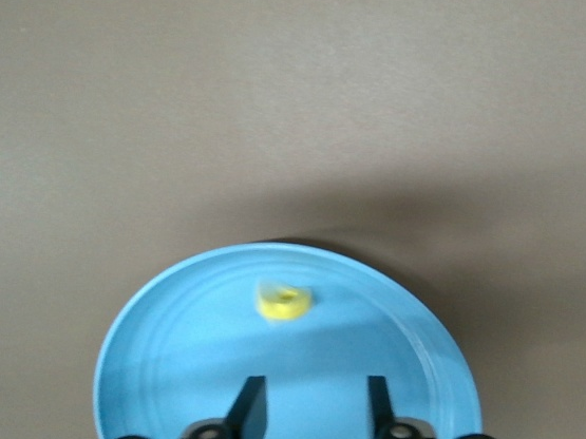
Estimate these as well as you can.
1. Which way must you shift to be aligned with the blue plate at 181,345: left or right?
left
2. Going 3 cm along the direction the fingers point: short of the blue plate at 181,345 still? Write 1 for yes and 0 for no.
1
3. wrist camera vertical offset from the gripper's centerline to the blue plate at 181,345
0.4 cm up
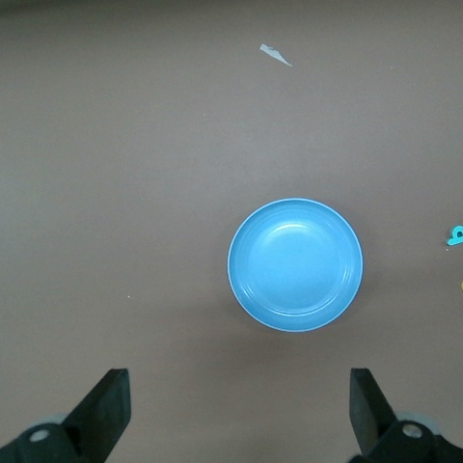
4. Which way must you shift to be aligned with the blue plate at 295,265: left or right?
right
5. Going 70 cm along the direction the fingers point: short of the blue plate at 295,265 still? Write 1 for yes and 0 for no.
0
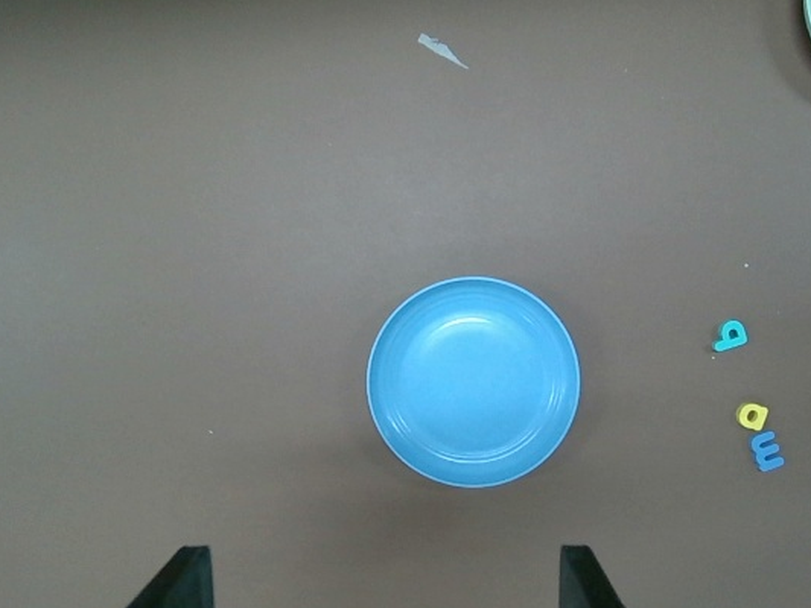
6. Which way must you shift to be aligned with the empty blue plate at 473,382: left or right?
right
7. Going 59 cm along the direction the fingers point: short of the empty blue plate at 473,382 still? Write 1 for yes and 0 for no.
0
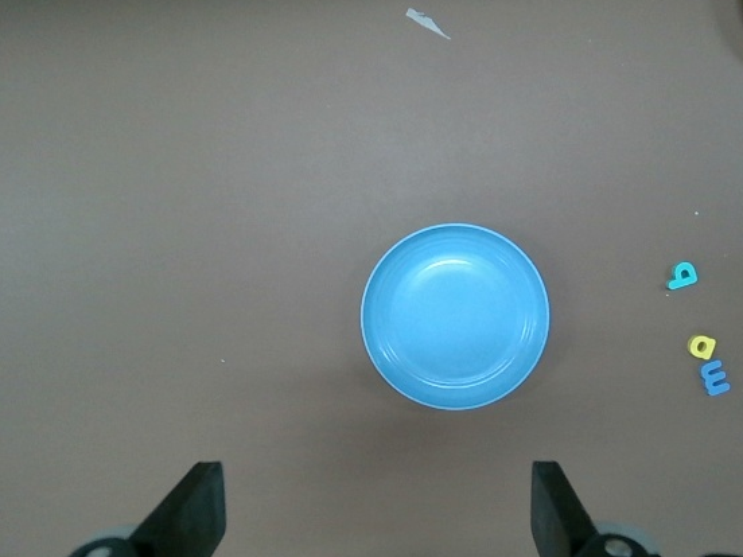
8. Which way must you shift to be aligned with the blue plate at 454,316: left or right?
right
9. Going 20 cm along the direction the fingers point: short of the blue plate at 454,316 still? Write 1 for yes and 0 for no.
1
